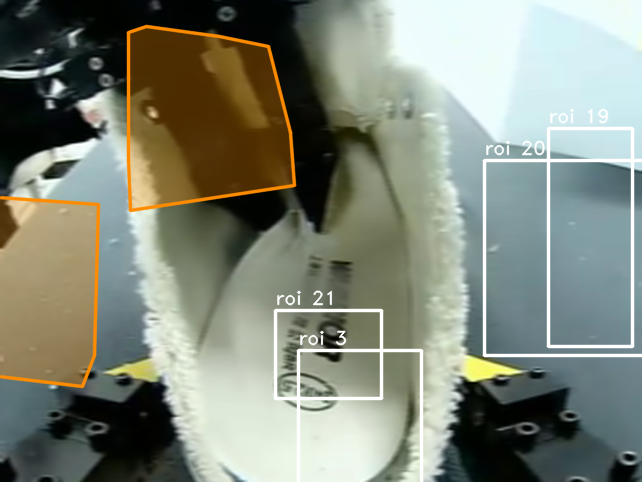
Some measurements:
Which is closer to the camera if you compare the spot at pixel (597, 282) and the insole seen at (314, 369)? The insole seen at (314, 369)
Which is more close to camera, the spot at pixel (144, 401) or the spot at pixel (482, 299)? The spot at pixel (144, 401)
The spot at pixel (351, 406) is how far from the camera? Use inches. Around 3.4 in
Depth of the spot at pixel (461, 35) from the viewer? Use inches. Around 14.2 in
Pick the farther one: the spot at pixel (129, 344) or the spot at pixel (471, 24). The spot at pixel (471, 24)
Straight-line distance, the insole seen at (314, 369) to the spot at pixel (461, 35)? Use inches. Around 17.0 in
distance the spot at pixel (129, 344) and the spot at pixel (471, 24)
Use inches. Around 17.3 in
